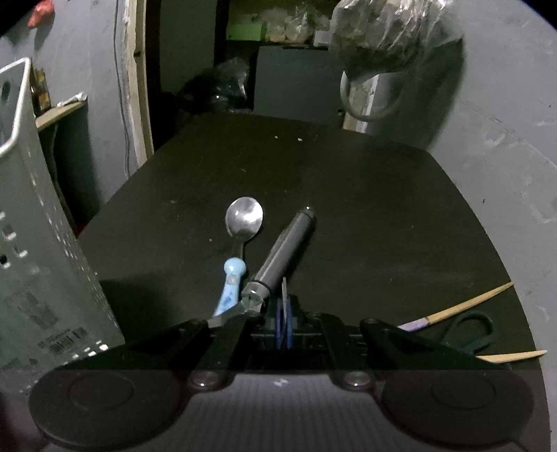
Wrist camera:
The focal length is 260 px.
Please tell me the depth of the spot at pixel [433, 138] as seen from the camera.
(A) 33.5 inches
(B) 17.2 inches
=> B
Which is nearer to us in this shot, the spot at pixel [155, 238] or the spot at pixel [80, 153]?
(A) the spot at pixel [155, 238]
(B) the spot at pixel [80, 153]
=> A
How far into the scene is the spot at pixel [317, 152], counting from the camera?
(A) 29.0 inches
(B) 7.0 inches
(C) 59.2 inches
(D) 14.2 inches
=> D
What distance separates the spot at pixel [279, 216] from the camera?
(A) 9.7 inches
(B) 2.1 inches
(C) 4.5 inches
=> A
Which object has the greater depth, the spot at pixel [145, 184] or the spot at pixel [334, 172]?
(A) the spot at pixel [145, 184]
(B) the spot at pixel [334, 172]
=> B
